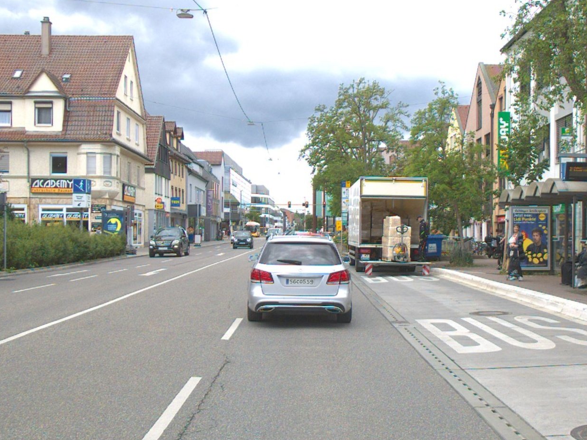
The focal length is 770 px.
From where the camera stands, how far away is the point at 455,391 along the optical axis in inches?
300

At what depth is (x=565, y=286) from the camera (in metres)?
19.9

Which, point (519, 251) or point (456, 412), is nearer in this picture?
point (456, 412)

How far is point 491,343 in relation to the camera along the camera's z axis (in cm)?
1081

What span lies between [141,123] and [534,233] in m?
43.4

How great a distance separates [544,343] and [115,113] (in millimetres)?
46516

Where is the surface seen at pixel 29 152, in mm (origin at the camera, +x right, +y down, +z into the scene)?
(-17780, -4330, 52434)

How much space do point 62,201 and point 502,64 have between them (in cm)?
4102

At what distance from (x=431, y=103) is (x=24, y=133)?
3029cm

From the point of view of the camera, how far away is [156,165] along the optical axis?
69436mm

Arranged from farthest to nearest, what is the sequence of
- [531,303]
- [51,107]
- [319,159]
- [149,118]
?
[319,159], [149,118], [51,107], [531,303]

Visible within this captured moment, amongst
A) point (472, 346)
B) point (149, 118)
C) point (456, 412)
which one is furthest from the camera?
point (149, 118)

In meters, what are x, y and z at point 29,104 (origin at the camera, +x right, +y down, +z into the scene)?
(-17.87, -7.49, 52.63)

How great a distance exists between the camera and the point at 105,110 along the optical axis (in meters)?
53.2

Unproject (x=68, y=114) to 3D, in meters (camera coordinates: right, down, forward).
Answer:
(-15.41, -6.90, 53.15)

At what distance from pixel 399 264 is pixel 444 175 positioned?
24.6ft

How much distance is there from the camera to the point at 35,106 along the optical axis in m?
52.7

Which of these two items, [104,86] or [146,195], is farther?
[146,195]

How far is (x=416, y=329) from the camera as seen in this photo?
41.2 ft

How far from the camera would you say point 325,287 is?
12.3m

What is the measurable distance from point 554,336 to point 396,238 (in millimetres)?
16253

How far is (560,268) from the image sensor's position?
25327mm
